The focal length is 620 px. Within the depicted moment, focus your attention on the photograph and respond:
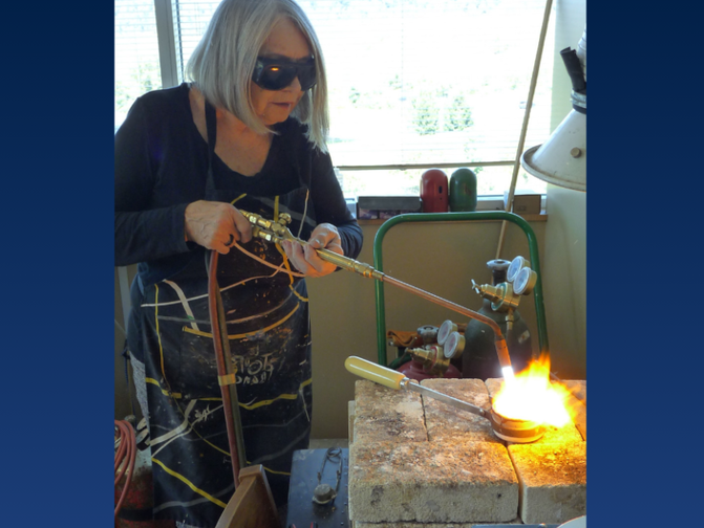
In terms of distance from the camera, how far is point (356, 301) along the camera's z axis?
75.8 inches

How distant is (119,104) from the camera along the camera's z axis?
1.44 m

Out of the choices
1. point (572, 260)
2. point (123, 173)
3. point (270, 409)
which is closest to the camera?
point (123, 173)

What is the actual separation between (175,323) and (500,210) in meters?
1.27

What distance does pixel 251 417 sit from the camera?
1016mm

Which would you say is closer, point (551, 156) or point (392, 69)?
point (551, 156)

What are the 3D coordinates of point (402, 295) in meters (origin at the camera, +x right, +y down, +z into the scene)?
(0.16, 0.10, 1.96)

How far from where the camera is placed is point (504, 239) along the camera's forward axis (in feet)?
6.24

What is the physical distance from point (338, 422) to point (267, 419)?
3.27ft

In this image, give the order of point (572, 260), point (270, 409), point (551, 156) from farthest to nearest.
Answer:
point (572, 260)
point (270, 409)
point (551, 156)

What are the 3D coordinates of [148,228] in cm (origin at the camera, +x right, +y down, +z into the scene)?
(-27, -5, 81)

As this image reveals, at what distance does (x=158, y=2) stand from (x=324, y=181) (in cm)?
99

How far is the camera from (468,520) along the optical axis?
2.16 feet

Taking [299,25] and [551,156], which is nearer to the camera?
[551,156]

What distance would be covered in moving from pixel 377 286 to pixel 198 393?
751 mm

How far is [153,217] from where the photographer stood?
0.81m

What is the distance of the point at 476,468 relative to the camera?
0.67 meters

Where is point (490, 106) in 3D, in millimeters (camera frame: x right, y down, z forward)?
(431, -491, 1943)

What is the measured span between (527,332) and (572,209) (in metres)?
0.45

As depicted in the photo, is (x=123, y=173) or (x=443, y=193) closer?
(x=123, y=173)

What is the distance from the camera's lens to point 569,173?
1.46ft

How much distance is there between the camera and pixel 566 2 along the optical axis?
172 cm

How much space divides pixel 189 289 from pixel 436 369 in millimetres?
547
